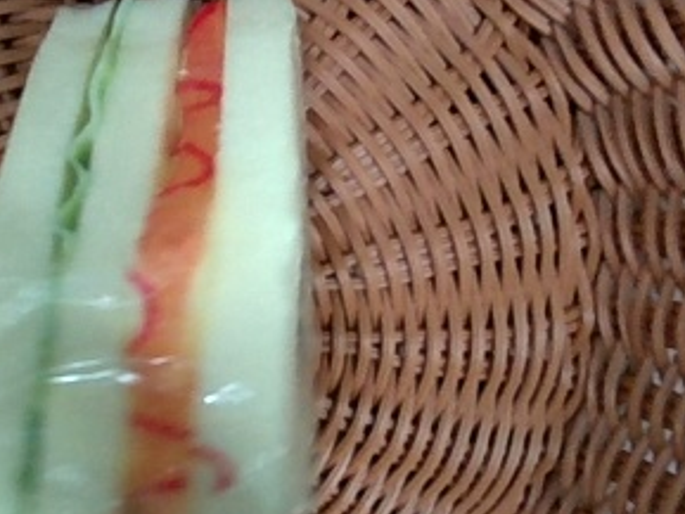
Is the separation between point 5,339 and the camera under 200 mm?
Yes
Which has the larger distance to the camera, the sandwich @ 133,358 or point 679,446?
Point 679,446
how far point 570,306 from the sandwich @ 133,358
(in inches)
4.4 in
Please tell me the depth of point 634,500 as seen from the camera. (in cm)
20.5 cm
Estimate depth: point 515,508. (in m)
0.221 m
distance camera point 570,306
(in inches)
8.3 in
